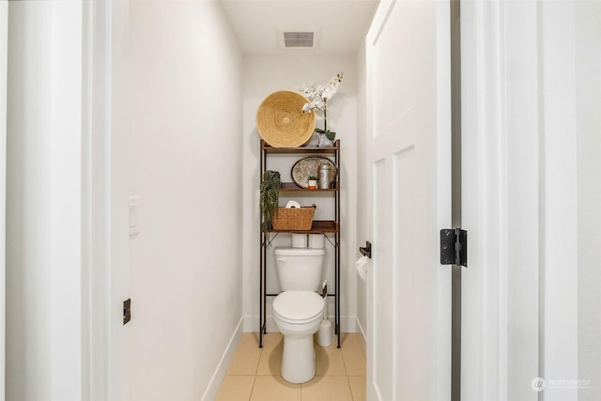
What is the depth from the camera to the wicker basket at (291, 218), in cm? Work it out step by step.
Edges: (272, 218), (313, 218)
Physical size across the view: about 31.6 cm
Apparent size = 313 - 272 = 41 px
Focal length: about 290 px
Depth = focal length * physical size / apparent size = 290 * 31.6 / 41 = 223.5 cm
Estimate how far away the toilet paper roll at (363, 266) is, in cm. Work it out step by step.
Edges: (366, 256), (362, 280)
Physical size across the view: about 11.9 cm
Apparent size = sqrt((366 - 362)^2 + (280 - 256)^2) = 24 px
Depth = focal length * physical size / apparent size = 290 * 11.9 / 24 = 143.8 cm
